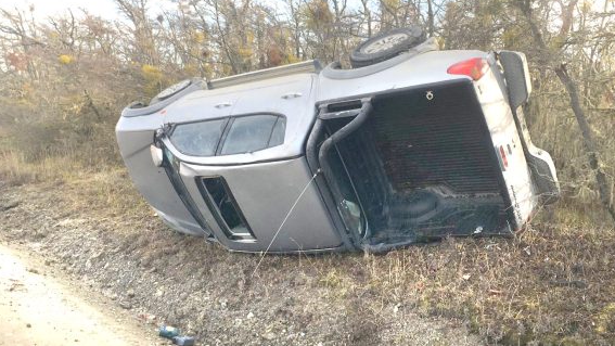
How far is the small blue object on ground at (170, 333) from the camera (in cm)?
469.9
